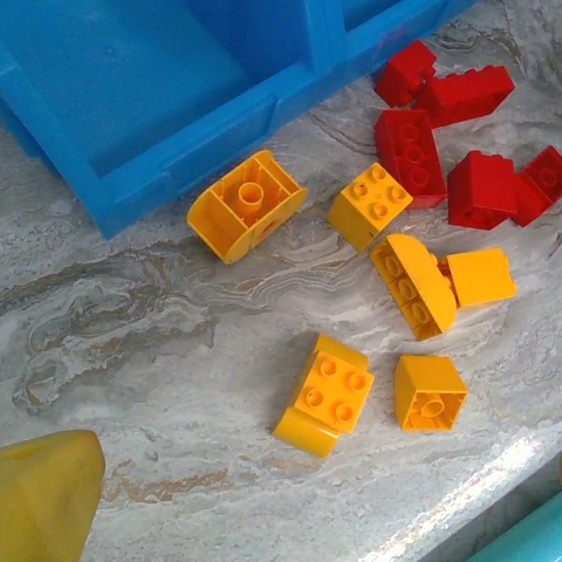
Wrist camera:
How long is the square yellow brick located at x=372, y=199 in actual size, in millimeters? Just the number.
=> 46
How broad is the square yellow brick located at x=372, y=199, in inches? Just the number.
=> 1.2
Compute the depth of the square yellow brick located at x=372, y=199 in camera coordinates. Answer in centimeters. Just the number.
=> 26.2
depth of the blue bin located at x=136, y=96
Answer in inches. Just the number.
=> 11.2
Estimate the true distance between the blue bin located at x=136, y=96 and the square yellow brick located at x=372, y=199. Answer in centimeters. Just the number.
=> 16.2
